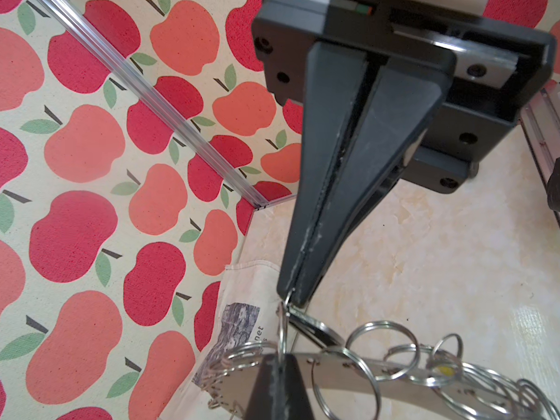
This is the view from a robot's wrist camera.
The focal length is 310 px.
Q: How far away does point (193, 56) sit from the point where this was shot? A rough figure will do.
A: 72 cm.
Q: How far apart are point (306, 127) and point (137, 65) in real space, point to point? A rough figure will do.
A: 84 cm.
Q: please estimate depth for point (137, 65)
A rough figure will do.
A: 78 cm.
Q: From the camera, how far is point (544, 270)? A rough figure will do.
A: 44 cm.
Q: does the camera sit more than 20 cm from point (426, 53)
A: No.
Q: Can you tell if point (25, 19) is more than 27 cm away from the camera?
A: Yes.
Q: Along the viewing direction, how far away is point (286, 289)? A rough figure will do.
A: 10 cm.
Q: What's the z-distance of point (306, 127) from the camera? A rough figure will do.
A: 10 cm.
